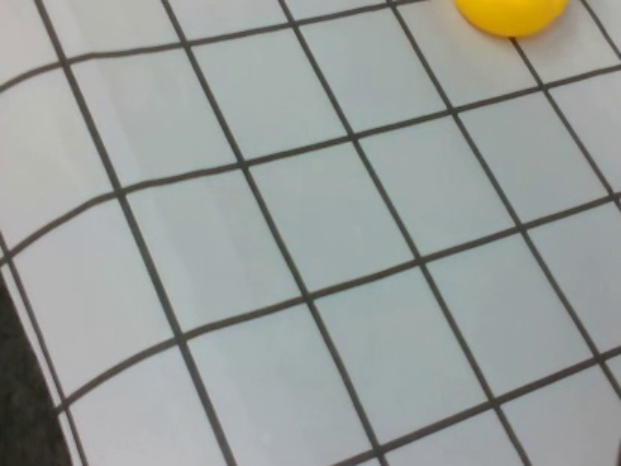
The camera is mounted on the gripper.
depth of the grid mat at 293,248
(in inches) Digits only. 10.3
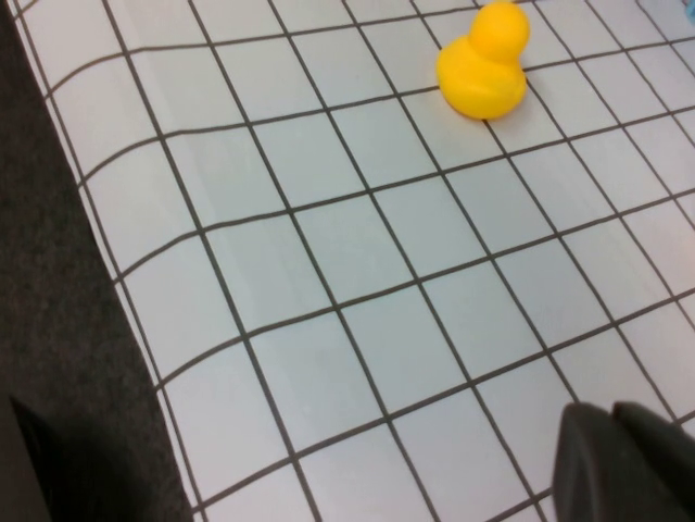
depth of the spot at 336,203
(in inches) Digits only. 11.0
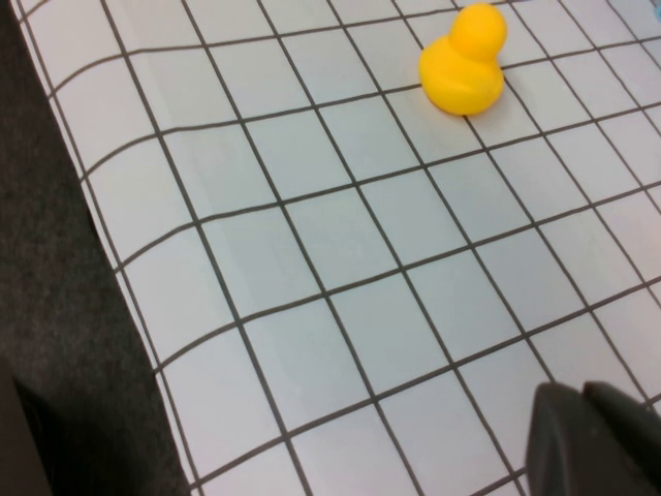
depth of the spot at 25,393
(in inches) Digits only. 41.3
